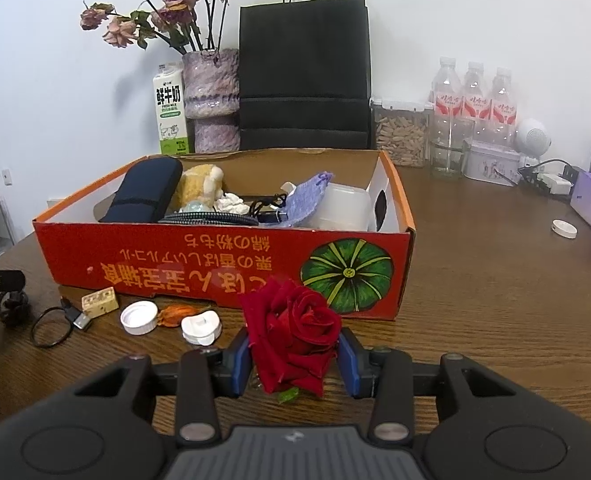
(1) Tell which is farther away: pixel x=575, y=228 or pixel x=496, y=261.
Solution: Pixel x=575, y=228.
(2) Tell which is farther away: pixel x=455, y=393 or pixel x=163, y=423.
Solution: Pixel x=163, y=423.
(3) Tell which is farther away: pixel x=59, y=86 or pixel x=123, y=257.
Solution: Pixel x=59, y=86.
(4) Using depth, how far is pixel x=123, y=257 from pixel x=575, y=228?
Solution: Approximately 0.564 m.
